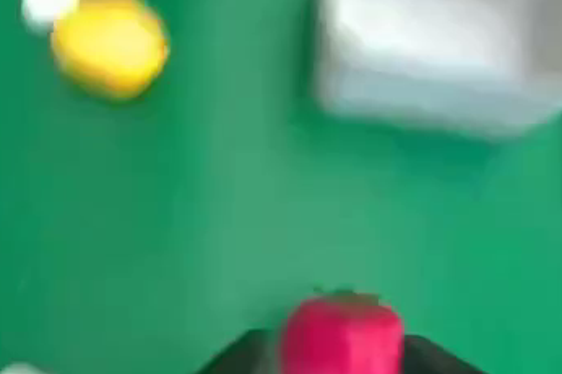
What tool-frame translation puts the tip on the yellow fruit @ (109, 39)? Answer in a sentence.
That's 0.121 meters left, 0.071 meters up and 0.254 meters forward.
